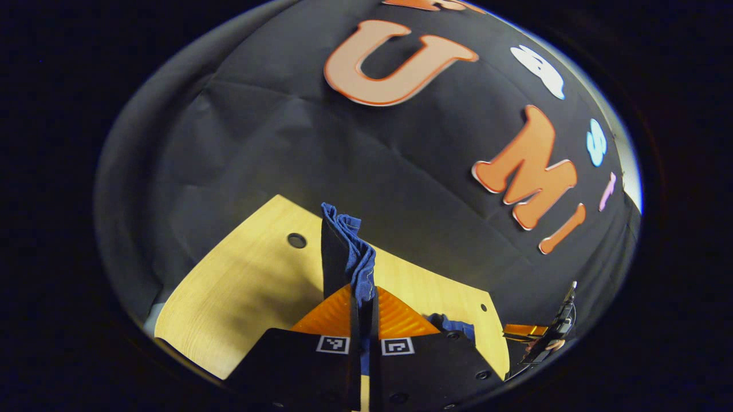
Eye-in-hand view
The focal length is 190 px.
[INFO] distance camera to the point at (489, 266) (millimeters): 621
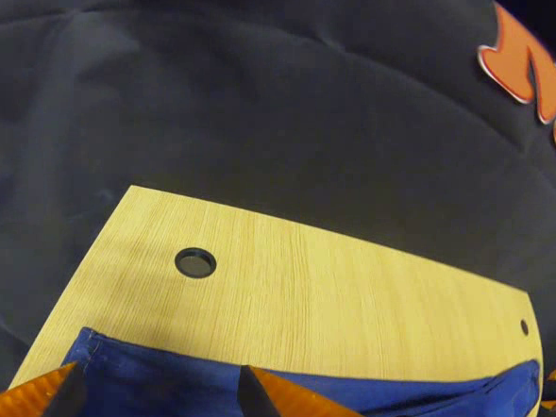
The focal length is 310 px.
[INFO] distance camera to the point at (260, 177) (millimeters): 427
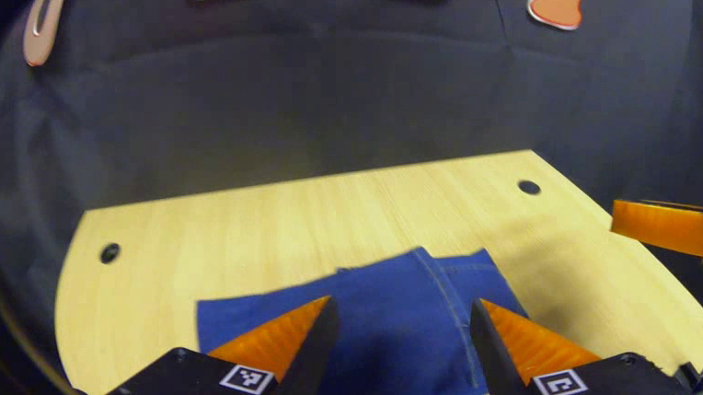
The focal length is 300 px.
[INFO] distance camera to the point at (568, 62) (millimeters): 404
